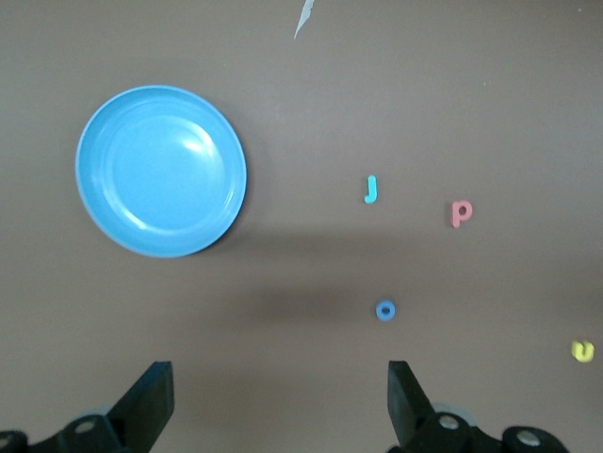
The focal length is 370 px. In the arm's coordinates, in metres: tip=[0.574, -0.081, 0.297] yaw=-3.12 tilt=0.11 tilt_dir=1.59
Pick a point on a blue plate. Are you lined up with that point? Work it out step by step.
Blue plate: at (162, 169)
Spot straight below the gripper: (296, 233)
Gap right in the image ≈ -0.159 m
Gap up in the image ≈ 0.083 m
Image right, in the arm's axes = (cos(yaw), sin(yaw)) = (cos(-3.12), sin(-3.12)) = (-1.000, -0.022)
Image up, in the arm's axes = (-sin(yaw), cos(yaw)) = (0.022, -1.000)
Move = gap right · image right + gap up · image up = -0.159 · (-1.000, -0.022) + 0.083 · (0.022, -1.000) = (0.161, -0.080) m
Target = tip + move = (0.574, -0.081) + (0.161, -0.080) = (0.735, -0.161) m
Distance to move = √(0.161² + (-0.080)²) = 0.180 m
Lined up (within 0.02 m)? 0.180 ≥ 0.02, so no
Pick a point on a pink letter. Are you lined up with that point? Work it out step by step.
Pink letter: at (462, 208)
Spot straight below the gripper: (296, 233)
Gap right in the image ≈ 0.211 m
Gap up in the image ≈ 0.027 m
Image right, in the arm's axes = (cos(yaw), sin(yaw)) = (cos(-3.12), sin(-3.12)) = (-1.000, -0.022)
Image up, in the arm's axes = (-sin(yaw), cos(yaw)) = (0.022, -1.000)
Move = gap right · image right + gap up · image up = 0.211 · (-1.000, -0.022) + 0.027 · (0.022, -1.000) = (-0.210, -0.032) m
Target = tip + move = (0.574, -0.081) + (-0.210, -0.032) = (0.364, -0.113) m
Distance to move = √((-0.210)² + (-0.032)²) = 0.212 m
Lined up (within 0.02 m)? 0.212 ≥ 0.02, so no
